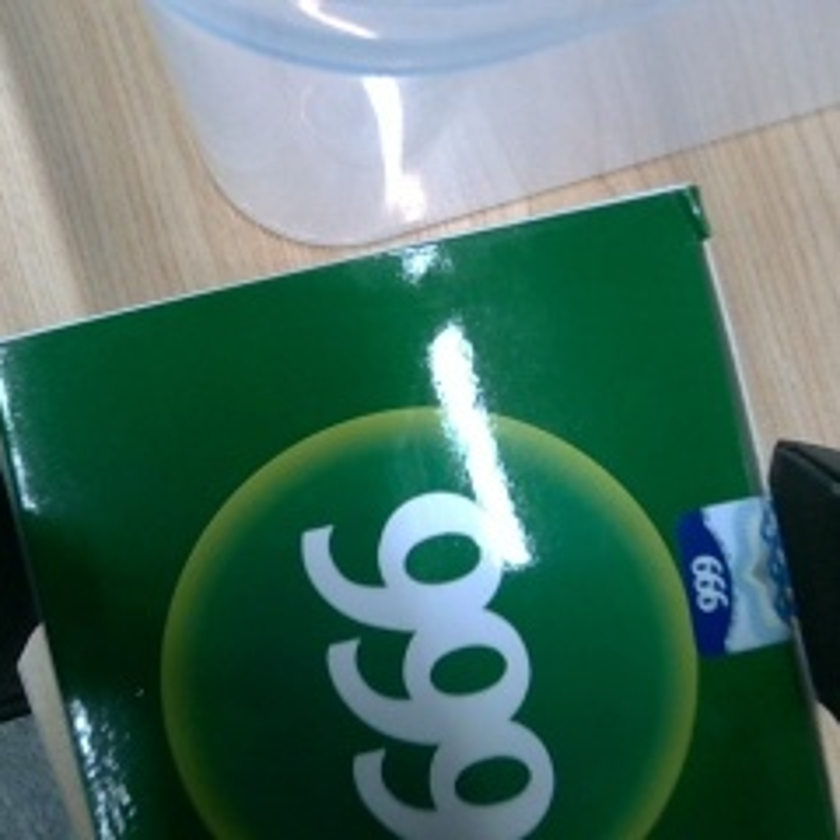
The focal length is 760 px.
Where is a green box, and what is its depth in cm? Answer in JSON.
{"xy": [393, 519], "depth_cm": 7.7}
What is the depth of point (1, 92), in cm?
15.0
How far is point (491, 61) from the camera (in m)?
0.153
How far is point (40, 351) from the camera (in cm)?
6.9
